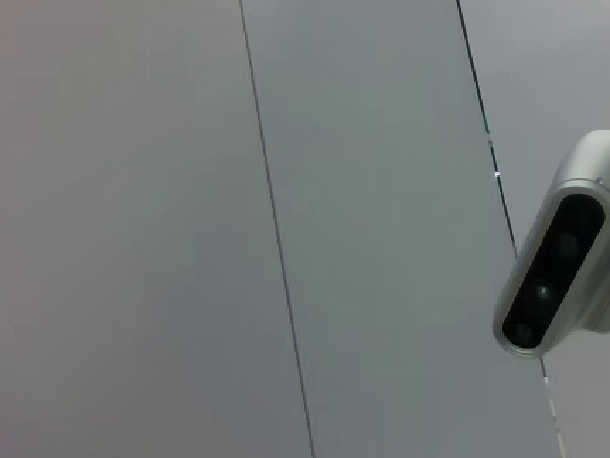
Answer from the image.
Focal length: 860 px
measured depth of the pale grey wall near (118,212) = 59.0 cm
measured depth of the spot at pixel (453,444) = 81.2 cm
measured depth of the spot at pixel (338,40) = 84.5 cm
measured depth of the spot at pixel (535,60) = 96.9 cm
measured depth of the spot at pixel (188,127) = 66.4 cm
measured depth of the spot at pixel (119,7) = 64.2 cm
